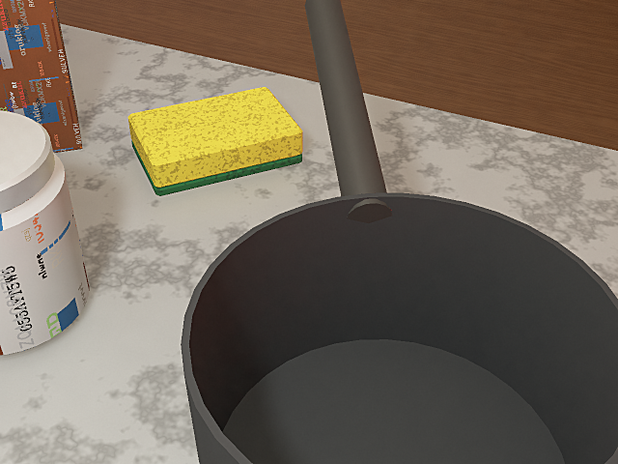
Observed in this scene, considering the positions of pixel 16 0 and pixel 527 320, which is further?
pixel 16 0

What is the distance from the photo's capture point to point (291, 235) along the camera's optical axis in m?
0.36

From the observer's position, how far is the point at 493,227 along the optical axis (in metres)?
0.35

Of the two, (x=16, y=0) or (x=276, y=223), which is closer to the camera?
(x=276, y=223)

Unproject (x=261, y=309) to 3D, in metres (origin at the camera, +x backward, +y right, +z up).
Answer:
(-0.368, -0.022, -0.036)

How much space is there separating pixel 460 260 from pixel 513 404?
0.249ft

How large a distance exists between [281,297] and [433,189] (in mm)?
190

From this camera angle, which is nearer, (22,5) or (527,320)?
(527,320)

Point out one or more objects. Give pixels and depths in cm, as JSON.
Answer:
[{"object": "sponge", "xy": [214, 140], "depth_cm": 52.2}]

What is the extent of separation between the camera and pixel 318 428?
37.2 cm

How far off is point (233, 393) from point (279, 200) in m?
0.17

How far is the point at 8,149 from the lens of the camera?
37.5 cm

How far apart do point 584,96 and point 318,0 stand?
6.367 ft

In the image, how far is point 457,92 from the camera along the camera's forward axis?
223.6 cm

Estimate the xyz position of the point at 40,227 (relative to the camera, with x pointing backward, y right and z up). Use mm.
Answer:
(-374, -127, 2)

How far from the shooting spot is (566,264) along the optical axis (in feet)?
1.09

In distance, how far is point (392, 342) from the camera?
1.360 feet

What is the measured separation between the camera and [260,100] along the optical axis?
564mm
